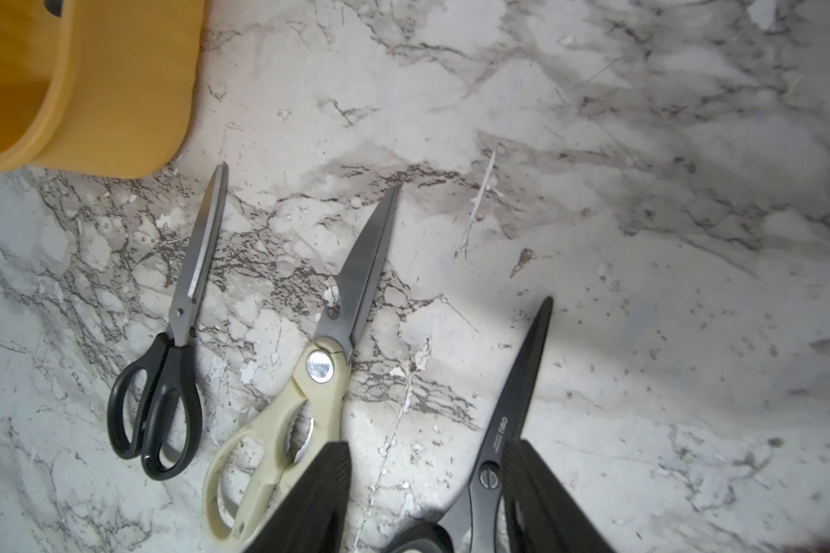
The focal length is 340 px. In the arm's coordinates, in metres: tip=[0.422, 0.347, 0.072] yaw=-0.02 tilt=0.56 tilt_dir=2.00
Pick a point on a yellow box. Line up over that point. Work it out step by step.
Yellow box: pixel (70, 91)
Where the gripper would land: (449, 399)
Offset right in the picture ~ -0.139 m
Offset up in the picture ~ 0.117 m
Picture right, in the arm's axes = (cos(yaw), sin(yaw)) = (cos(-0.02), sin(-0.02)) = (1.000, -0.020)
Picture up, in the arm's axes = (-sin(yaw), cos(yaw)) = (0.020, 1.000)
Move = offset right * picture right + offset up * picture up = -0.139 * (1.000, -0.020) + 0.117 * (0.020, 1.000) = (-0.137, 0.120) m
New position = tip + move = (0.422, 0.347) + (-0.137, 0.120) = (0.285, 0.467) m
Length of the move = sqrt((-0.137)**2 + 0.120**2) = 0.182 m
Already lined up (within 0.02 m)? 0.182 >= 0.02, so no
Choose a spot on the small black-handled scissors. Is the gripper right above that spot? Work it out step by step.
Small black-handled scissors: pixel (168, 358)
Where the gripper would land: (449, 399)
Offset right in the picture ~ -0.153 m
Offset up in the picture ~ 0.009 m
Picture right, in the arm's axes = (cos(yaw), sin(yaw)) = (cos(-0.02), sin(-0.02)) = (1.000, -0.020)
Picture up, in the arm's axes = (-sin(yaw), cos(yaw)) = (0.020, 1.000)
Move = offset right * picture right + offset up * picture up = -0.153 * (1.000, -0.020) + 0.009 * (0.020, 1.000) = (-0.153, 0.012) m
New position = tip + move = (0.422, 0.347) + (-0.153, 0.012) = (0.269, 0.359) m
Length of the move = sqrt((-0.153)**2 + 0.012**2) = 0.153 m
Lined up (within 0.02 m)? 0.153 >= 0.02, so no
